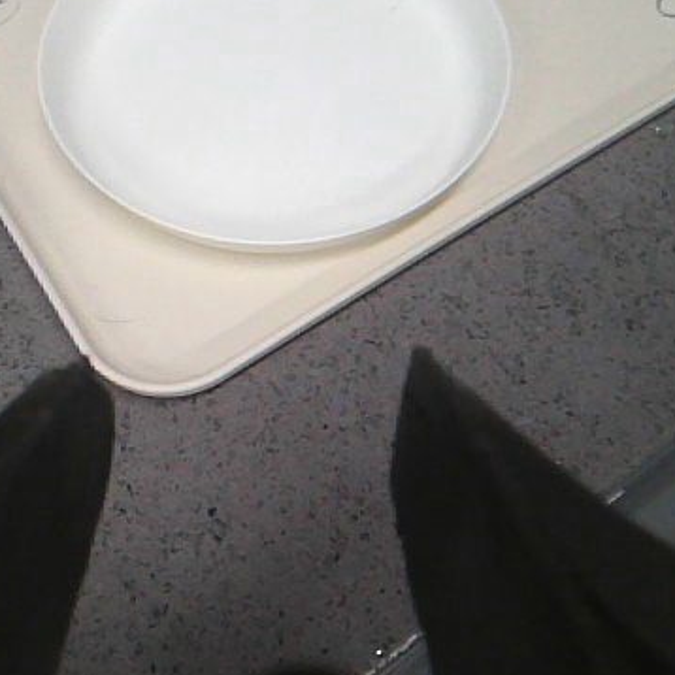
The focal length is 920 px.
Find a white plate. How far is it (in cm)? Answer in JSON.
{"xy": [276, 66], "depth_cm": 37.7}
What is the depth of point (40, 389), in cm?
11.4
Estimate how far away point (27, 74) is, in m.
0.38
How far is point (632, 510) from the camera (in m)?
0.28
